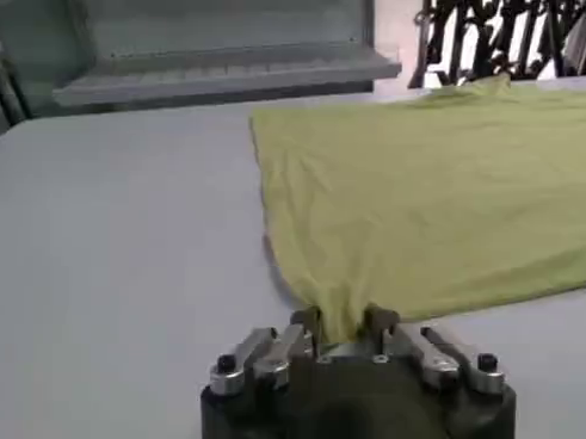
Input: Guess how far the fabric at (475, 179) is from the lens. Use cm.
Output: 35.4 centimeters.
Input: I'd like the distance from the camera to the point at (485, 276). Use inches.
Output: 9.6 inches.
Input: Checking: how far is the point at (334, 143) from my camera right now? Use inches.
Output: 17.6 inches.
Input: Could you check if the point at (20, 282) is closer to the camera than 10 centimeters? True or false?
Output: False.
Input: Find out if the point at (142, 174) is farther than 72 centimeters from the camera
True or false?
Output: False.
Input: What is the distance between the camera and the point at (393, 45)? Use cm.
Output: 139.6 centimeters.
